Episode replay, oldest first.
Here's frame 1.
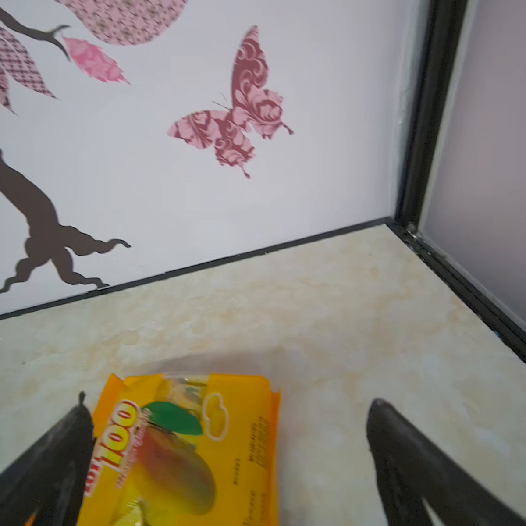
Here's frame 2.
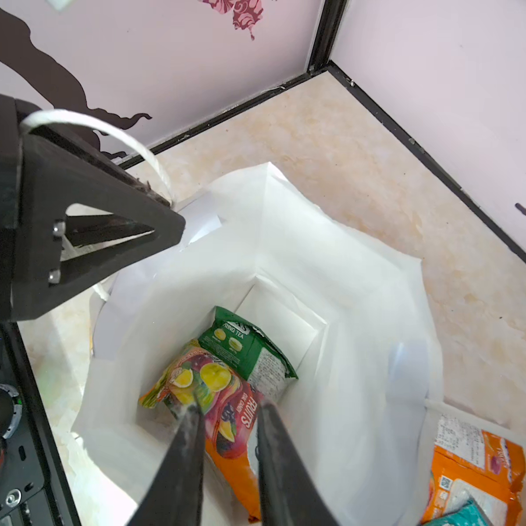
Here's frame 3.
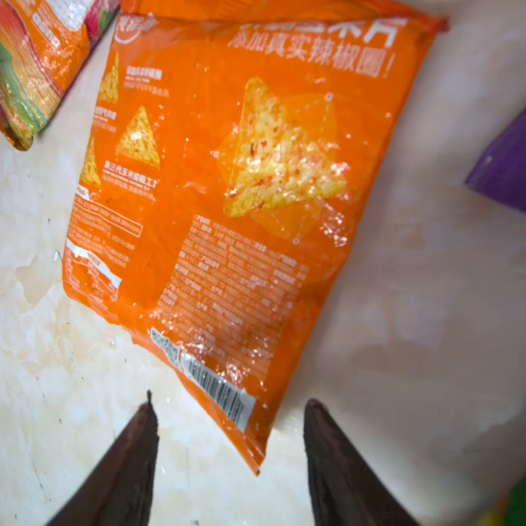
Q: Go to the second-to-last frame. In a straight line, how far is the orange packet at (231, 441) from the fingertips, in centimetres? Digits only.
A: 18.8
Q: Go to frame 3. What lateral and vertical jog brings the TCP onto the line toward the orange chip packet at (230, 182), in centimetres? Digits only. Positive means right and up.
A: (0.2, 6.1)
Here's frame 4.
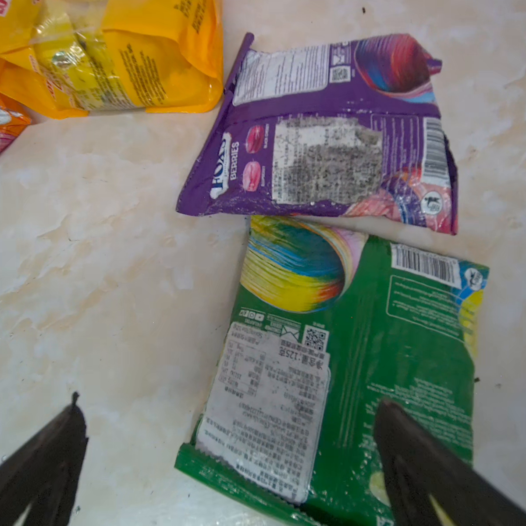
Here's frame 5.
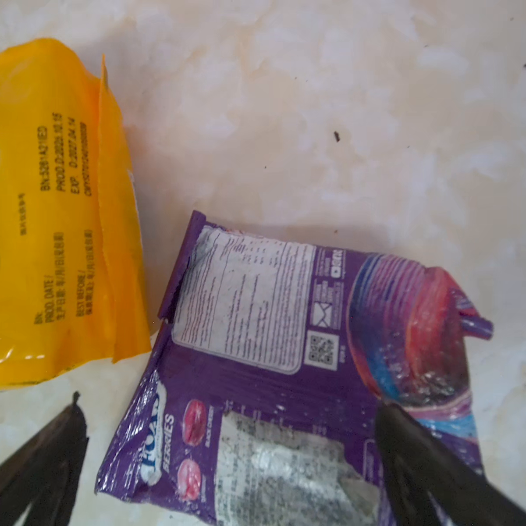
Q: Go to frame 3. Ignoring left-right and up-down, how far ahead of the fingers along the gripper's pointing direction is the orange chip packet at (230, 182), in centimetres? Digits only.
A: 3.9
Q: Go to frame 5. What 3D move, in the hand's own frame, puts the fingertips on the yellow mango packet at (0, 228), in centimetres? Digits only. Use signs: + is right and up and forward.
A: (-8.9, 4.2, 4.8)
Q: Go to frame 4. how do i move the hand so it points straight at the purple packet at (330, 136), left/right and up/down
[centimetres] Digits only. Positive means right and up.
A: (6.1, 6.6)
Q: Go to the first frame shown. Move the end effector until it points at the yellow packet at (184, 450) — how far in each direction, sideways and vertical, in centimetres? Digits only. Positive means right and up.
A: (-3.4, -15.6)
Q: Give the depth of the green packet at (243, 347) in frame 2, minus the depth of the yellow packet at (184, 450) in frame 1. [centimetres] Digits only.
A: 12.8
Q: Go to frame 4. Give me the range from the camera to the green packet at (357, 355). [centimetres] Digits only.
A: 14.7
